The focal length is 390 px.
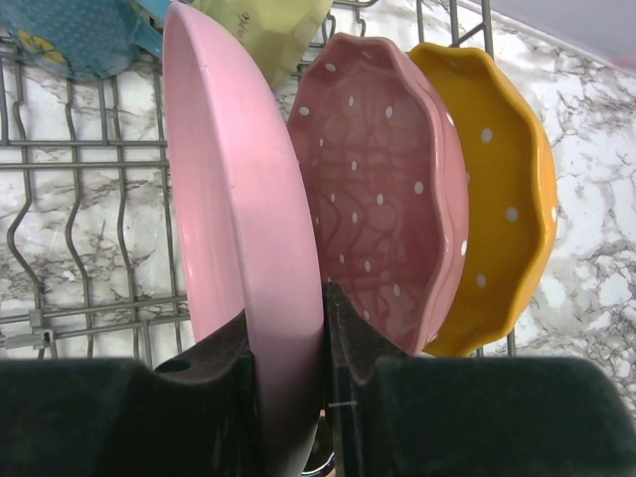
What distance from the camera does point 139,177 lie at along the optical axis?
0.288 m

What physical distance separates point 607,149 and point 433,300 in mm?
457

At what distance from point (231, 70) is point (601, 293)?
0.525m

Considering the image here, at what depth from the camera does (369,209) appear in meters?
0.223

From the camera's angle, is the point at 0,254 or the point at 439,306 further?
the point at 0,254

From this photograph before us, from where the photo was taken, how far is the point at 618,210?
47.6 cm

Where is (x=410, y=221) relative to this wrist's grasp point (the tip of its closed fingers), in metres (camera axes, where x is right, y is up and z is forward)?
(0.048, 0.029, 0.035)

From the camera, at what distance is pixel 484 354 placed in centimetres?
40.1

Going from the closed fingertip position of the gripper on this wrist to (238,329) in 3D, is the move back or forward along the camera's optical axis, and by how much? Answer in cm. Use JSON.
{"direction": "back", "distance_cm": 5.0}

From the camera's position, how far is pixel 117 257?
0.283 meters

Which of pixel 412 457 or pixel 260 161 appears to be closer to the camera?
pixel 412 457

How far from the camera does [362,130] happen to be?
0.225 meters

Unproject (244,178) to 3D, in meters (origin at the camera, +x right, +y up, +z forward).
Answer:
(-0.017, 0.014, 0.086)

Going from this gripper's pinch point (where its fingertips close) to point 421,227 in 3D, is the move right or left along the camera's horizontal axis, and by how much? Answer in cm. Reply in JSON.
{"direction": "right", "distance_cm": 5.1}

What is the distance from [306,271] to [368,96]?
0.152 metres

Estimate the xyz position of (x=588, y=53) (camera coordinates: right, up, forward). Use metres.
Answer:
(0.321, 0.226, 0.461)

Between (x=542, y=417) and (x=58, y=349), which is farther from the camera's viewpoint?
(x=58, y=349)

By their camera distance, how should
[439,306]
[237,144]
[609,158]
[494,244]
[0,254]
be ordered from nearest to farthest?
[237,144]
[439,306]
[494,244]
[0,254]
[609,158]

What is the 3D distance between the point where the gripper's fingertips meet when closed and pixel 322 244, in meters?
0.141

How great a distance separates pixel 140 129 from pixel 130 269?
104 mm

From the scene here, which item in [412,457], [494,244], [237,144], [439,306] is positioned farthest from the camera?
[494,244]

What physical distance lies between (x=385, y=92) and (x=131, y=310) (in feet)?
0.752

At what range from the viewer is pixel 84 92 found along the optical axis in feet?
0.906

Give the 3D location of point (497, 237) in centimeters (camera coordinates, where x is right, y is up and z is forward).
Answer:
(9.3, 0.2, 20.5)

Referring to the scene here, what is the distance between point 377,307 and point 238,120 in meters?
0.158

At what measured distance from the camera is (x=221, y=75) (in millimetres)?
92

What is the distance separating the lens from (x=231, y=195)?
83mm
